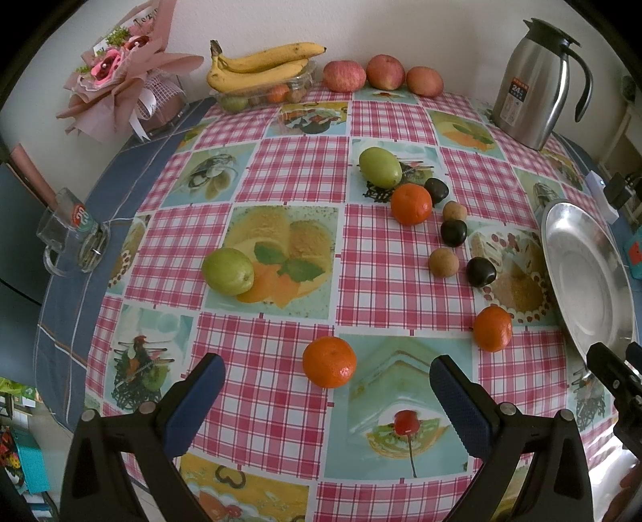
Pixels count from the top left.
**Question:** how much further back is the point at (532, 308) compared to the point at (497, 312)
Give it in inches.
**Answer:** ~0.9 inches

**Question:** Which object lies further away from the lens, the point at (400, 330) or the point at (179, 122)?
**Answer:** The point at (179, 122)

**Question:** how far the point at (244, 434) from the point at (179, 122)
Give it in inches.
**Answer:** ~22.1 inches

